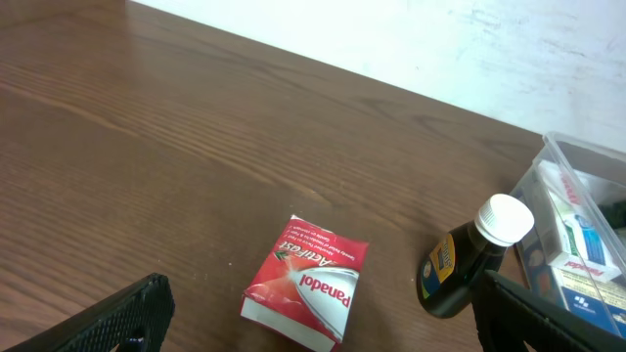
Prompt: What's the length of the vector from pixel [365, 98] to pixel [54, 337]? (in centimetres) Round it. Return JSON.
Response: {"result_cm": 52}

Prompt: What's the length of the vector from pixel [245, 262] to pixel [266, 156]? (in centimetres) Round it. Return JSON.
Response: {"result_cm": 14}

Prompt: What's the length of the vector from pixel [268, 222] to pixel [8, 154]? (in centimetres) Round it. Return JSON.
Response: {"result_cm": 25}

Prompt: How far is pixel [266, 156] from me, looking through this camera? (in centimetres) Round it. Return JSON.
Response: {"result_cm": 37}

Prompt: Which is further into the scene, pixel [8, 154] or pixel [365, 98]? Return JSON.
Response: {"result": "pixel [365, 98]"}

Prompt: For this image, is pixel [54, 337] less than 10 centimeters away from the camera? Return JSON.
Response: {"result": true}

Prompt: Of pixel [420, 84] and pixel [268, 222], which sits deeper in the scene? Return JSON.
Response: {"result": "pixel [420, 84]"}

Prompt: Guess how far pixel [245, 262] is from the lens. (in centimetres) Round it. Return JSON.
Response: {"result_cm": 26}

